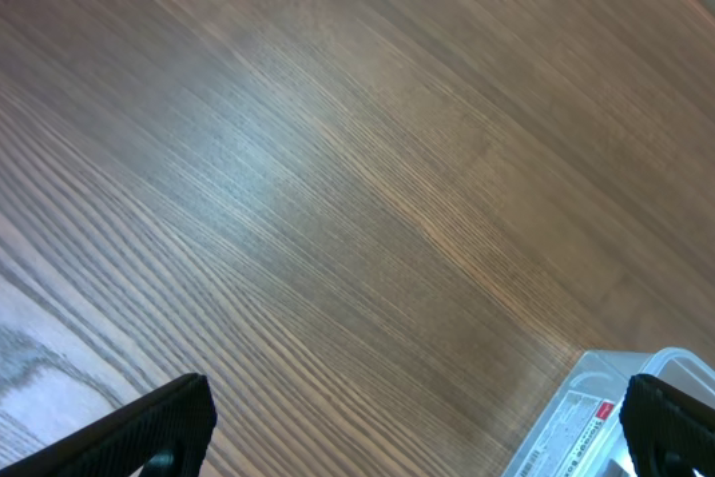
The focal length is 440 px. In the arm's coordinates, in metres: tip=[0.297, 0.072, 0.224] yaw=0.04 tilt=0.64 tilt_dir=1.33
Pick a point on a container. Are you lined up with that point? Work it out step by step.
Container: at (574, 448)
Where the gripper would land if it went straight down: (355, 333)
Error right in the image ≈ 0.133 m
Error up in the image ≈ -0.068 m
Image right, in the arm's axes = (cos(yaw), sin(yaw)) = (cos(0.04), sin(0.04)) = (0.999, 0.040)
Image up, in the arm's axes = (-sin(yaw), cos(yaw)) = (-0.040, 0.999)
Move = error right × image right + error up × image up = 0.133 × (0.999, 0.040) + (-0.068) × (-0.040, 0.999) = (0.136, -0.063) m
New position = tip + move = (0.297, 0.072) + (0.136, -0.063) = (0.433, 0.009) m
Length of the move = √(0.136² + (-0.063)²) = 0.150 m
Lined up (within 0.02 m)? 0.150 ≥ 0.02, so no
